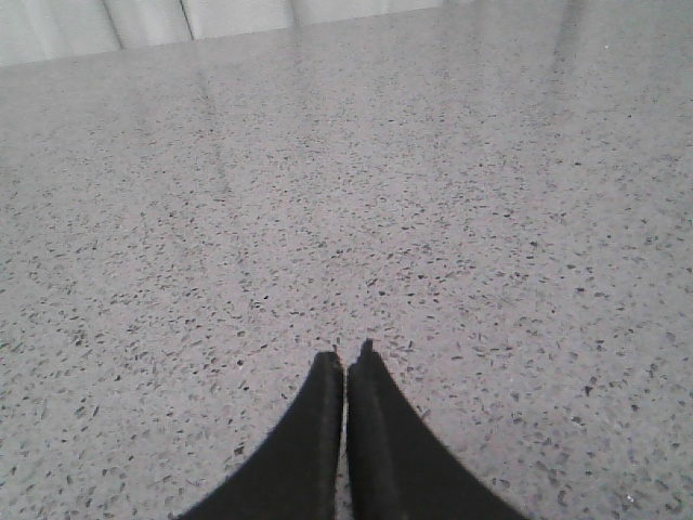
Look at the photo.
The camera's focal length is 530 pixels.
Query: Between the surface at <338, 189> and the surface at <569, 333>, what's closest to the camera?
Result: the surface at <569, 333>
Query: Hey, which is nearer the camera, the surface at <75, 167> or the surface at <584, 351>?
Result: the surface at <584, 351>
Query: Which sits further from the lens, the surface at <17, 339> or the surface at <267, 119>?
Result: the surface at <267, 119>
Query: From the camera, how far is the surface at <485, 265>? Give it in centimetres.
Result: 20.6 centimeters
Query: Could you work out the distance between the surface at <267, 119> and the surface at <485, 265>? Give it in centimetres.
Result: 20.3 centimeters
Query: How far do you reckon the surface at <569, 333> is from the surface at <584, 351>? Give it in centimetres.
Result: 0.8 centimeters
